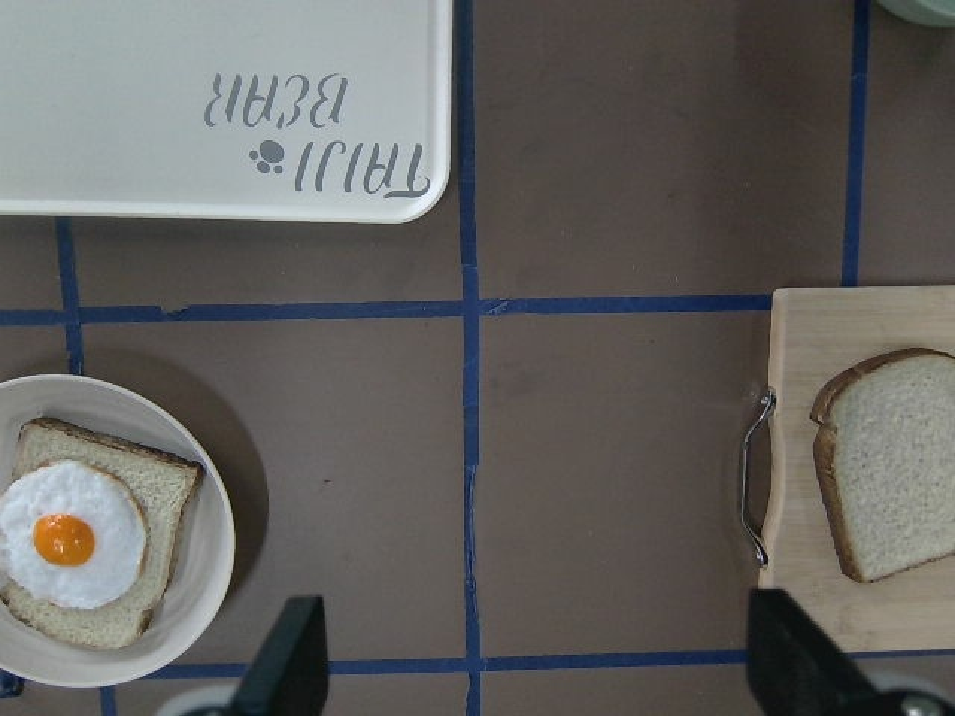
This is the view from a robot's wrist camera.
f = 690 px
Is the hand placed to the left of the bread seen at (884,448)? Yes.
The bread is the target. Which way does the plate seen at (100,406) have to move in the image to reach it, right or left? right
